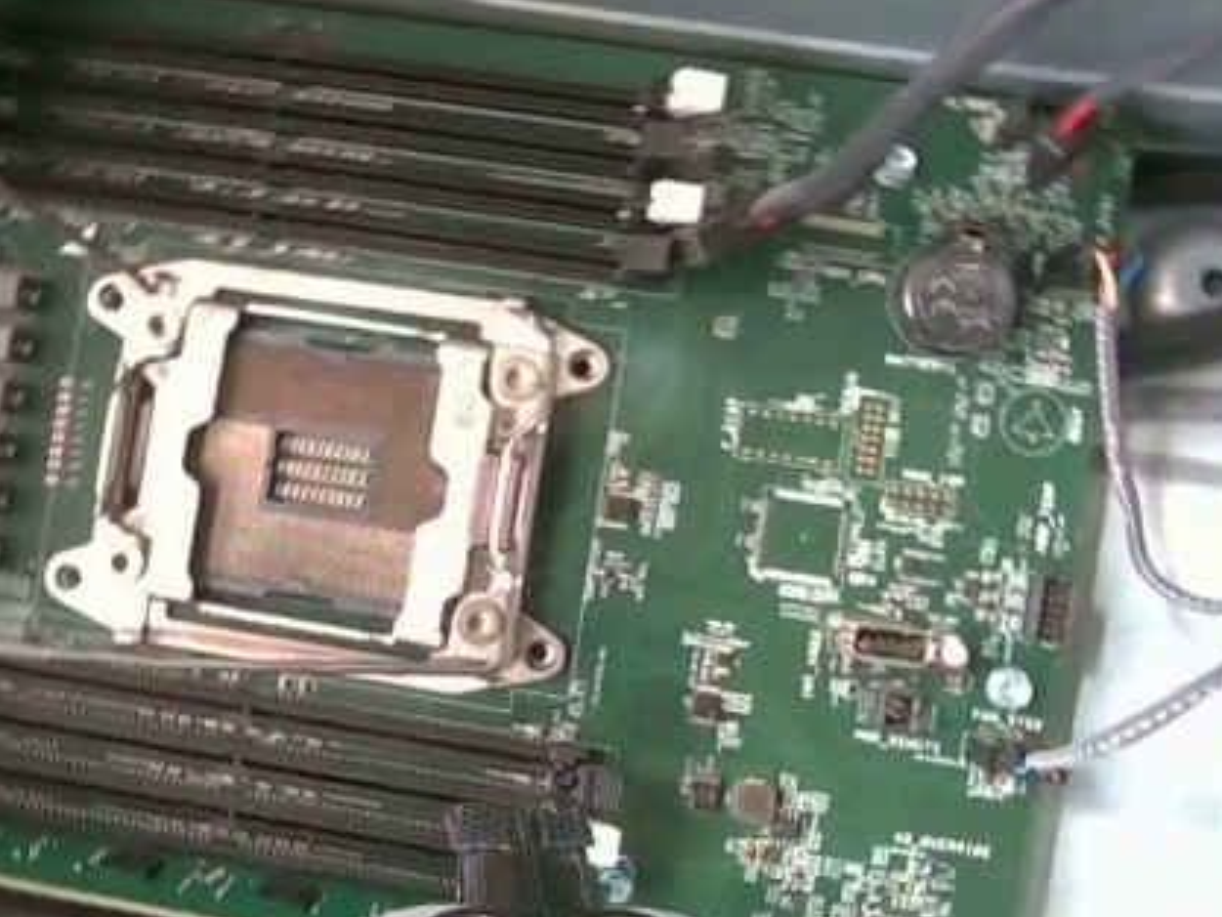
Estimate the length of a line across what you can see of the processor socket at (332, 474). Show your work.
Physical span: about 8.3 cm
Endpoints: (105, 440), (531, 504)
Span in pixels = sqrt((531 - 105)^2 + (504 - 440)^2) = 431 px
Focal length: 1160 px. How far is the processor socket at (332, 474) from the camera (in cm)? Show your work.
Depth = focal length * physical span / span in pixels = 1160 * 8.3 / 431 = 22.3 cm
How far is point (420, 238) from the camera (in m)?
0.22
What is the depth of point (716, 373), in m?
0.22
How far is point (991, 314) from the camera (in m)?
0.21
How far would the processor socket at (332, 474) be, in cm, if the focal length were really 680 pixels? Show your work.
Depth = focal length * physical span / span in pixels = 680 * 8.3 / 431 = 13.1 cm
